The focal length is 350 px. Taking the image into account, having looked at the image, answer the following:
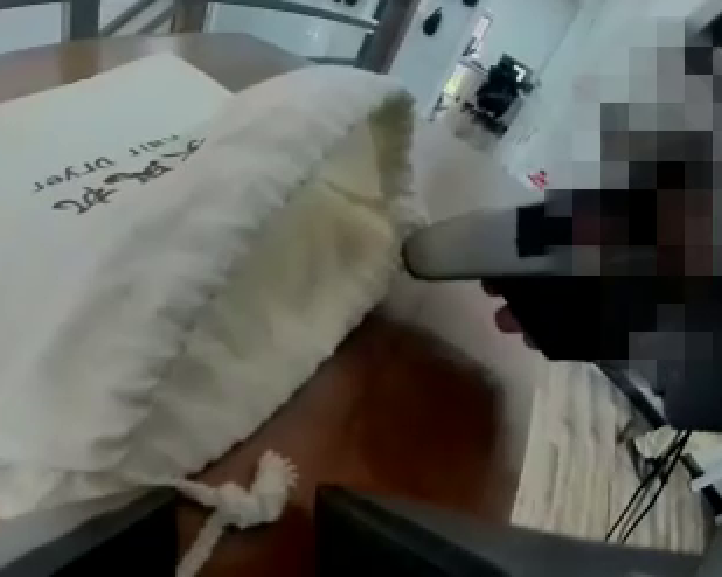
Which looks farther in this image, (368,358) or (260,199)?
(368,358)

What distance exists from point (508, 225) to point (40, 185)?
0.22 m

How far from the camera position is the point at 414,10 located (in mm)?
1593

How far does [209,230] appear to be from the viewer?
88mm

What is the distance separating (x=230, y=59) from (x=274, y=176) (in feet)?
1.45

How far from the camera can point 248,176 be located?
9.4 cm

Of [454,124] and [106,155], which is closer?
[106,155]

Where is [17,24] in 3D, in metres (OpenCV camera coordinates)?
(-1.446, -1.329, 0.914)

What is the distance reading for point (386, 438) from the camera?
0.477 feet

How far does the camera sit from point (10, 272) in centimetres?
9.4

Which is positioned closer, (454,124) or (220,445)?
(220,445)

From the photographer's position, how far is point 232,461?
106 mm

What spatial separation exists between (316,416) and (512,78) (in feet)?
15.57

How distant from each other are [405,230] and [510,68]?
15.216 feet

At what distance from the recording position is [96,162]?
0.16 metres

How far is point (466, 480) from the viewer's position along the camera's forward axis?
0.15 meters

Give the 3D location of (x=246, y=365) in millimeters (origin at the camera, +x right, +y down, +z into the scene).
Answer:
(-42, 29, 124)
